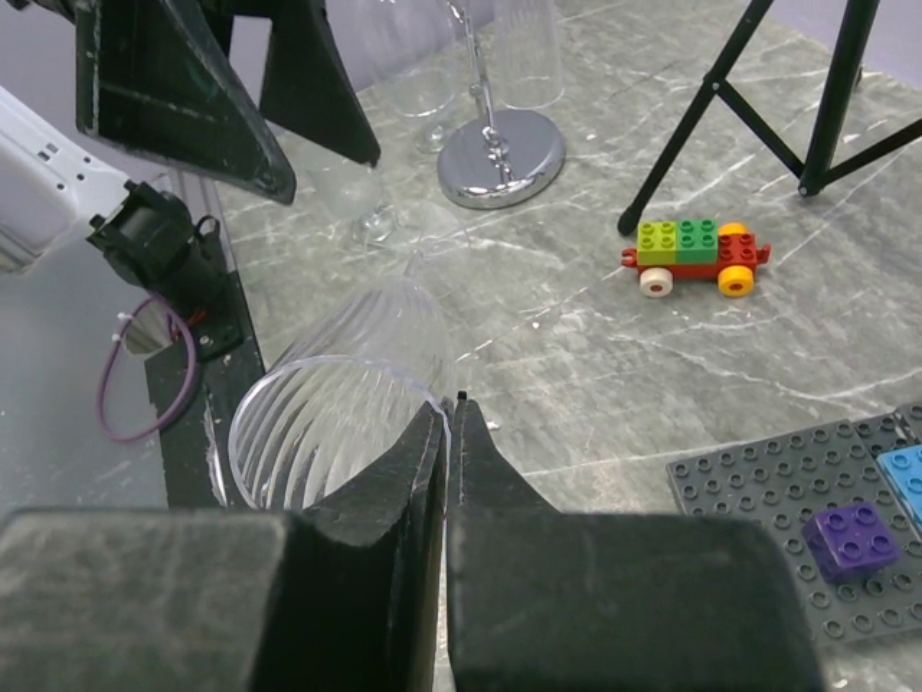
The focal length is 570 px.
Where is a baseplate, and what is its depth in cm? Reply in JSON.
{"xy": [772, 482], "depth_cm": 37.9}
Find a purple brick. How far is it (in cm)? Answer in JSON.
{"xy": [850, 541], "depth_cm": 31.2}
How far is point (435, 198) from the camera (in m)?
0.65
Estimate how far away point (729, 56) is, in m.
0.40
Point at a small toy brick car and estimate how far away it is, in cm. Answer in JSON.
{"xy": [686, 248], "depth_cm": 46.5}
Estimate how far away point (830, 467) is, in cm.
37.5
